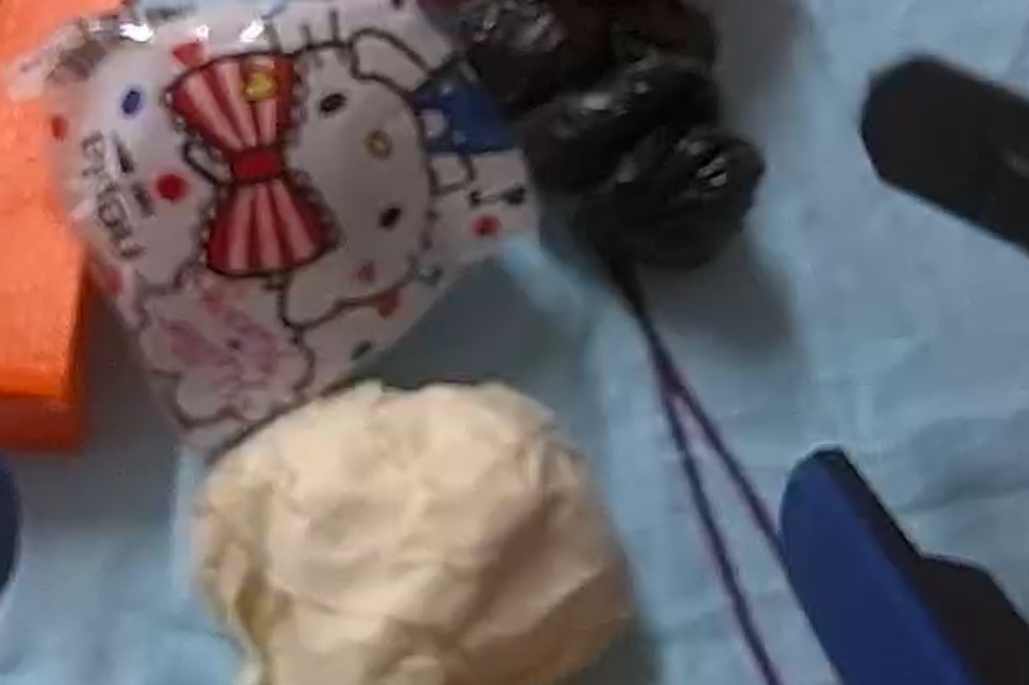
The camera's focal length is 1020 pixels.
If a spotlight crossed the photo starting at the right edge, would it light the cartoon-print plastic wrapper after or before lighting the centre?
after

If I push the cartoon-print plastic wrapper from its right side, will it move toward the centre or away from the centre of the photo?
away from the centre

